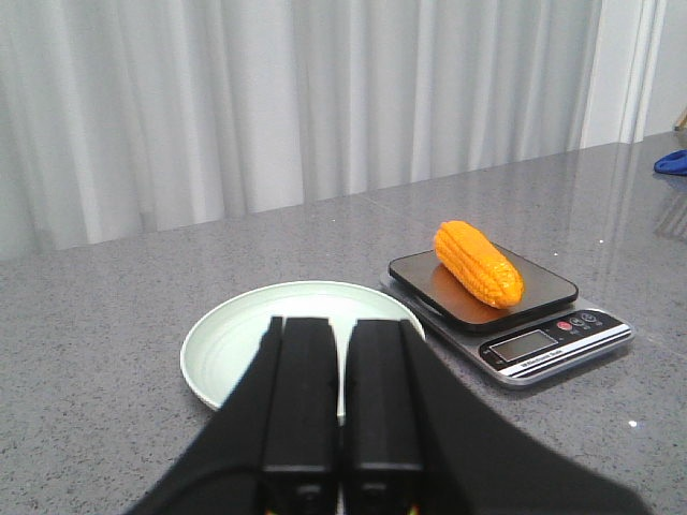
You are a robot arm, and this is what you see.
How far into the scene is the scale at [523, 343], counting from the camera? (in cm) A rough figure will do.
I'd say 43 centimetres.
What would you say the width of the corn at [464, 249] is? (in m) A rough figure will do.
Approximately 0.04 metres.
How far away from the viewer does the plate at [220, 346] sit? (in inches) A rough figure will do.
18 inches from the camera.
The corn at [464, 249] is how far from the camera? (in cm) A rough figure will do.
The depth is 48 centimetres.
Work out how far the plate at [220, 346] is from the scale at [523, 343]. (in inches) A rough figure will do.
Around 10 inches.
